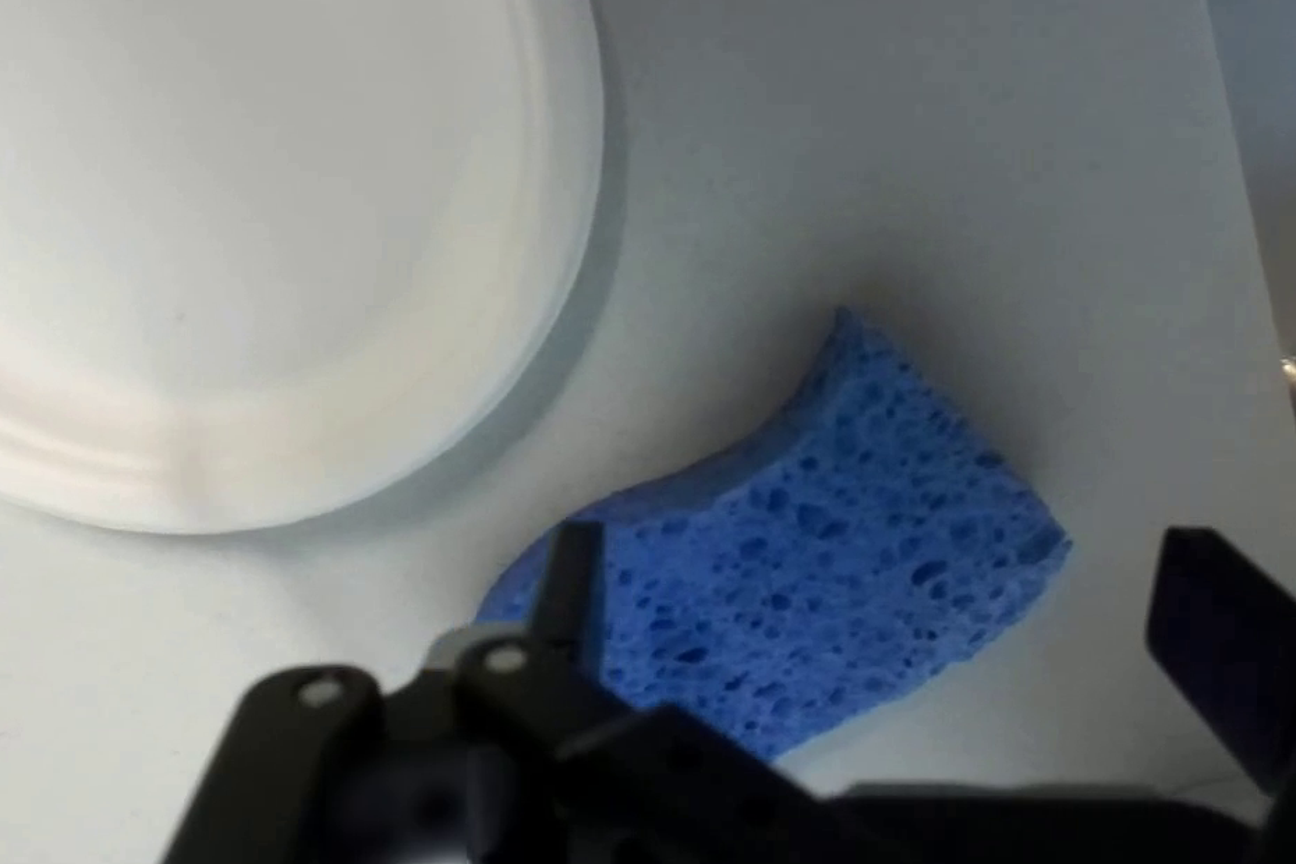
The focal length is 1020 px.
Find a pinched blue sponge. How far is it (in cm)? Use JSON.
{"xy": [828, 559], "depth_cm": 20.2}
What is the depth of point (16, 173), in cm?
18.0
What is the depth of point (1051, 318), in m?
0.212
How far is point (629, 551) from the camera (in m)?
0.199
